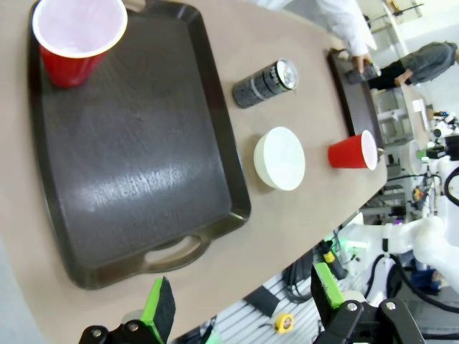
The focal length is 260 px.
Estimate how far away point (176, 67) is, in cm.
38.9
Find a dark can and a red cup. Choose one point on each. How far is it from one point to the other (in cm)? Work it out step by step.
Dark can: pixel (263, 83), depth ≈ 39.3 cm
Red cup: pixel (74, 36), depth ≈ 25.3 cm
Difference in the image plane ≈ 25.0 cm
Depth difference = 39.3 - 25.3 = 14.0 cm
Distance = sqrt(difference in the image plane^2 + depth difference^2) = sqrt(25.0^2 + 14.0^2) = 28.7 cm
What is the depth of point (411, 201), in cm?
184.0
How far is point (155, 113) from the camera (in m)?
0.363
